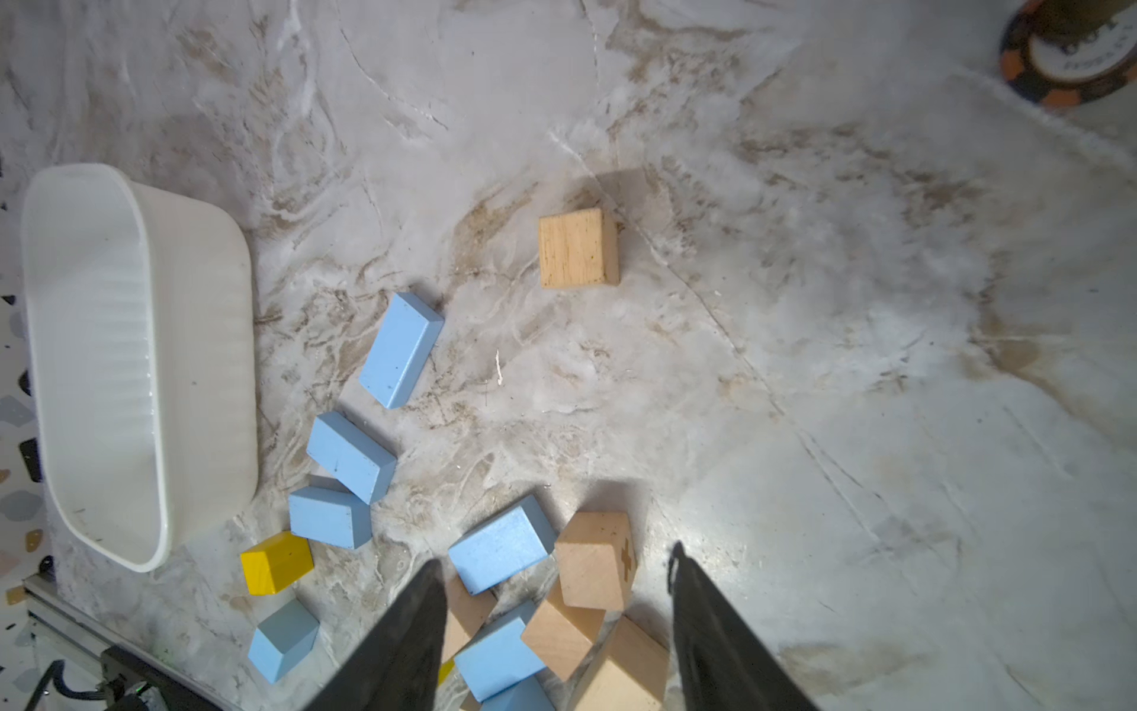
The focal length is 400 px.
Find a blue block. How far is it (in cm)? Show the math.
Position in the image: (412, 324)
Endpoints: (377, 399), (422, 301)
Size in the image = √((422 − 377)² + (399 − 301)²) = 108 px
Physical size ≈ 6.3 cm
Distance from the camera = focal length × physical size / size in the image = 400 × 6.3 / 108 = 23.3 cm
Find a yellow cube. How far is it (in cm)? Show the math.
Position in the image: (278, 561)
Endpoints: (265, 540), (288, 586)
Size in the image = √((288 − 265)² + (586 − 540)²) = 51 px
Physical size ≈ 3.5 cm
Distance from the camera = focal length × physical size / size in the image = 400 × 3.5 / 51 = 27.5 cm
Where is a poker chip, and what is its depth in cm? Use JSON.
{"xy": [1032, 63], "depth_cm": 13.5}
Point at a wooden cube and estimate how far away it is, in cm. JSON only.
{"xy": [578, 235], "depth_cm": 17.1}
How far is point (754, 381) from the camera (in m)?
0.178
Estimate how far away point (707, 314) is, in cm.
18.3
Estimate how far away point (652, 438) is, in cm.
19.8
